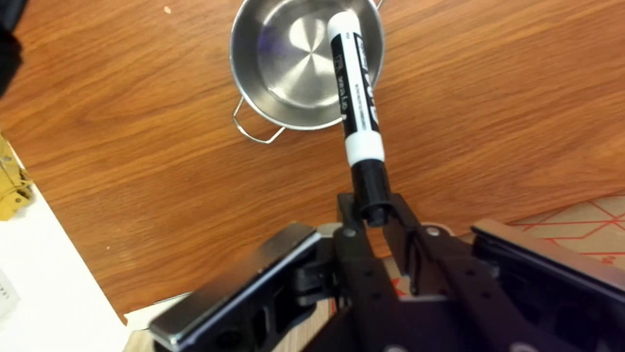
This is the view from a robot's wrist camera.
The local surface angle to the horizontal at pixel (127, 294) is 0 deg.
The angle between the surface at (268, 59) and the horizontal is 9 deg.
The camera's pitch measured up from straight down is 19 deg.
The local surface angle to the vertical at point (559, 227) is 13 deg.
